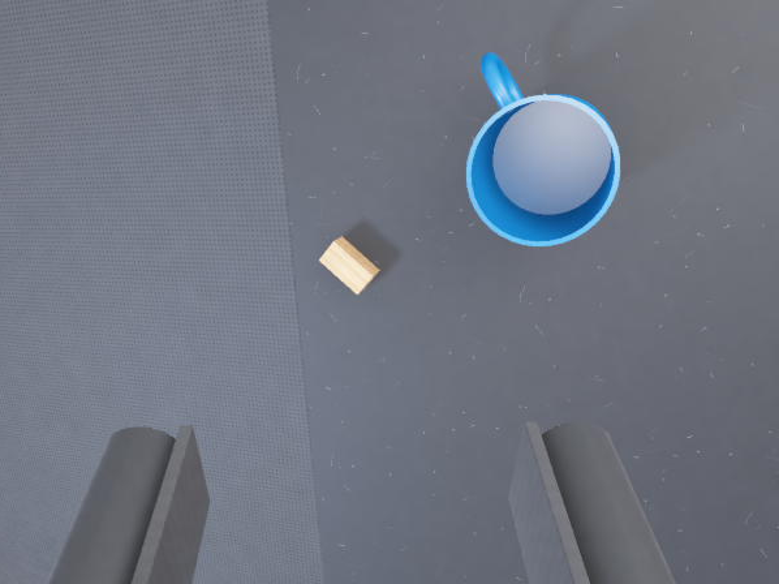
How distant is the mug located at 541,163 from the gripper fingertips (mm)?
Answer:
391
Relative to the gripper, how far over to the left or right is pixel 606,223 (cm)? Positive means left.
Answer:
-18
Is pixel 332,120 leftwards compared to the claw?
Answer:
yes
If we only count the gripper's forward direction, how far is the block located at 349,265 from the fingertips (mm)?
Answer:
365
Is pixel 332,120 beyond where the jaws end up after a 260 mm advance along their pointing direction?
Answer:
yes
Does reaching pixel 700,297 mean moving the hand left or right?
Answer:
right
